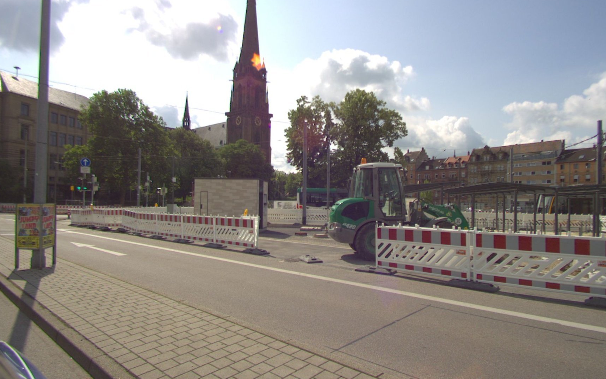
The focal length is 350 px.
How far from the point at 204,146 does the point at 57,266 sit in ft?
218

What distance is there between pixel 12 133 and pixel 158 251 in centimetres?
6896

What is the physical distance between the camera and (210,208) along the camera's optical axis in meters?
19.9

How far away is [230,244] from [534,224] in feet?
68.4

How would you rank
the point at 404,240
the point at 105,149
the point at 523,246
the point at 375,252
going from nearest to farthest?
the point at 523,246
the point at 404,240
the point at 375,252
the point at 105,149

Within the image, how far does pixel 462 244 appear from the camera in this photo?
683 cm

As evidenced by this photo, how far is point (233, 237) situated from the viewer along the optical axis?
16.1m

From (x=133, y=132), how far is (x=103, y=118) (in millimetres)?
5418

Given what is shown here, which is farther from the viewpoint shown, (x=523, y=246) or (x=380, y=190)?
(x=380, y=190)

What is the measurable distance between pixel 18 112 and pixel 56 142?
28.0ft

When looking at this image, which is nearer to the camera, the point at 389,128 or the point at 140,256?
the point at 140,256

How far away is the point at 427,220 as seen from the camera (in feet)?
33.3

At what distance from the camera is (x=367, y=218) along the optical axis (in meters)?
9.78

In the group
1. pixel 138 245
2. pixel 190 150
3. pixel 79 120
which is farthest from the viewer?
pixel 190 150

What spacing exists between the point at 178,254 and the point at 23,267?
13.0ft

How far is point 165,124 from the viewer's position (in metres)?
65.0

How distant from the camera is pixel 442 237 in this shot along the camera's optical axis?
23.2 ft

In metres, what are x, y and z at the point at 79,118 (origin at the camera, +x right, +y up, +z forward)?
(-38.49, 11.86, 61.08)

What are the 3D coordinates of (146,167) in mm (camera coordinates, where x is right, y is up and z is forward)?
(-27346, 3769, 61502)

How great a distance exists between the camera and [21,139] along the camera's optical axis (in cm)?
6243

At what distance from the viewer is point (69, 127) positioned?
72.1 metres

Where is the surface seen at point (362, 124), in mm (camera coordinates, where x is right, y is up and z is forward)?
(9153, 9788, 54417)

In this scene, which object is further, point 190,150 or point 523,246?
point 190,150
